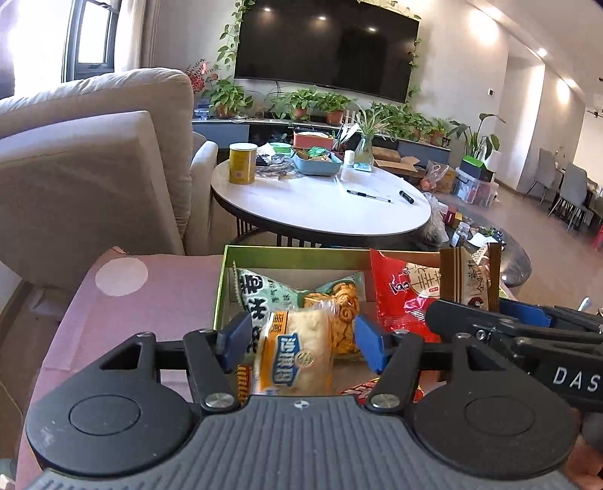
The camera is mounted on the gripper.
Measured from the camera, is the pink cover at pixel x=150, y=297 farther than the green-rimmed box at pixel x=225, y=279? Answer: Yes
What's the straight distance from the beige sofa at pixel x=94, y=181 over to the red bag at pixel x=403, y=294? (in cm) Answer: Approximately 40.4 centimetres
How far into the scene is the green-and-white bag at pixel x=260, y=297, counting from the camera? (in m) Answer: Approximately 0.212 metres
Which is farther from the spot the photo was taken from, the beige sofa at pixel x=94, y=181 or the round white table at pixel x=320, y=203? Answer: The round white table
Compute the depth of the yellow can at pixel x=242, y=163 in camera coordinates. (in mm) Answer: Approximately 798 millimetres
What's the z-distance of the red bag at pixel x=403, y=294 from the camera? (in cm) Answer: Approximately 23.7 centimetres
